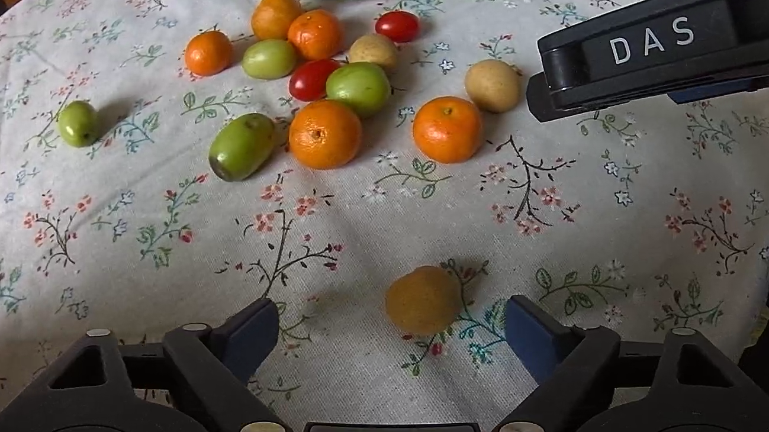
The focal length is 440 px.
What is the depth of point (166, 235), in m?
0.196
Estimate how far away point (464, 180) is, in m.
0.211
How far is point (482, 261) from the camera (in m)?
0.189
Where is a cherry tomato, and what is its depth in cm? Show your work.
Position in the image: (397, 25)
Edges: (380, 16), (417, 34)
Span in the image = √((417 − 380)² + (34 − 16)²) = 41 px
Real span ≈ 2.5 cm
Distance from the camera = focal length × real span ÷ span in the image = 440 × 2.5 ÷ 41 = 26.8 cm
